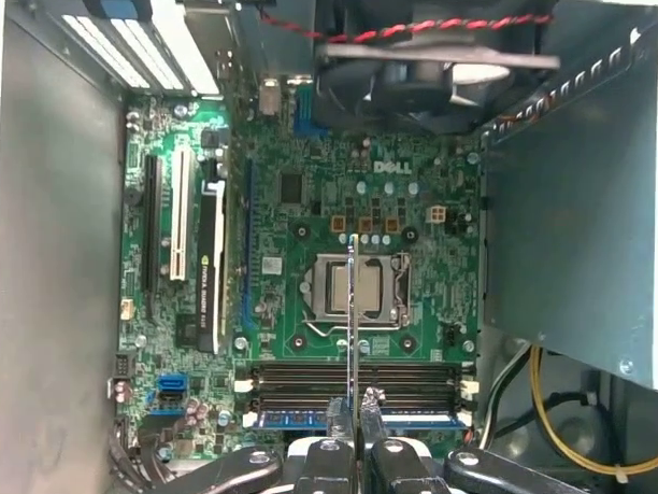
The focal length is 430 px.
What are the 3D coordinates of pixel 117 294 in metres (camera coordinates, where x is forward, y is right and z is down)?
(0.286, -0.143, 0.032)

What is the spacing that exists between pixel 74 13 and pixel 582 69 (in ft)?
0.78

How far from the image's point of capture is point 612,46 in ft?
0.61

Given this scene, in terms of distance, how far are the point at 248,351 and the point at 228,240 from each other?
0.336 ft

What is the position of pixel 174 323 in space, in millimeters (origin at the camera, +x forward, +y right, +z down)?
(285, -104, 51)

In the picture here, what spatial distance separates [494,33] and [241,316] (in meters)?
0.22

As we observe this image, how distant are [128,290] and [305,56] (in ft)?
0.61

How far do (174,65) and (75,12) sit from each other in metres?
0.06

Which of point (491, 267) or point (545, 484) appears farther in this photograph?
point (491, 267)

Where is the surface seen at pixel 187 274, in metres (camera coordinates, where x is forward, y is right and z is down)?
(0.280, -0.093, 0.018)

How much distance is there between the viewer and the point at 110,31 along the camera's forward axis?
0.20 meters

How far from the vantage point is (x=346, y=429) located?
0.12m

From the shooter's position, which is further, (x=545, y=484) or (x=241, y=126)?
(x=241, y=126)

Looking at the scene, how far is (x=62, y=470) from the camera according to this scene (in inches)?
8.87

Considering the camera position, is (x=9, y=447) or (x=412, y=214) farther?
(x=412, y=214)

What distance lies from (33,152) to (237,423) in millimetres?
202

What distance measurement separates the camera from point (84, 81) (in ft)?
0.78

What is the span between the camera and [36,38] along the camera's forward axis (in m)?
0.19

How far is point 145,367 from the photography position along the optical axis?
283mm

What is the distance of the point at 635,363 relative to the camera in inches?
6.64

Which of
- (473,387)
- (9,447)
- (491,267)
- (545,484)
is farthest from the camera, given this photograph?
(491,267)

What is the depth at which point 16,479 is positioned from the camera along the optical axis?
0.623ft

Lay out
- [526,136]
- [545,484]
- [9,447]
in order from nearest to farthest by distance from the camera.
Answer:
[545,484]
[9,447]
[526,136]
